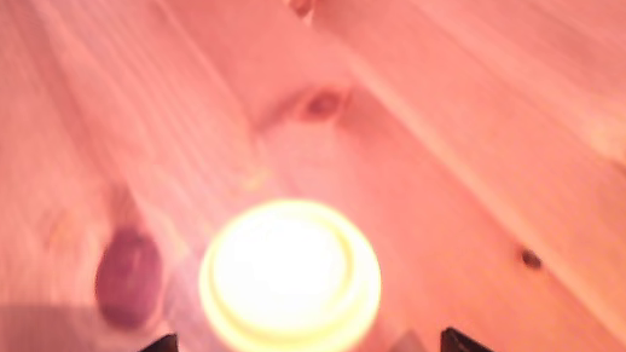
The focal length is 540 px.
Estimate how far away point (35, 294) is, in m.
0.154
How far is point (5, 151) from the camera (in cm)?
18.6
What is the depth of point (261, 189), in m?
0.176
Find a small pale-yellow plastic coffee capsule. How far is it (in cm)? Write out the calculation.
Position in the image: (290, 273)
Edge pixels: (219, 232), (355, 344)
Apparent span = sqrt((355 - 219)**2 + (344 - 232)**2) = 176 px
Physical span ~ 3.5 cm
Depth = focal length * physical span / apparent span = 540 * 3.5 / 176 = 10.7 cm
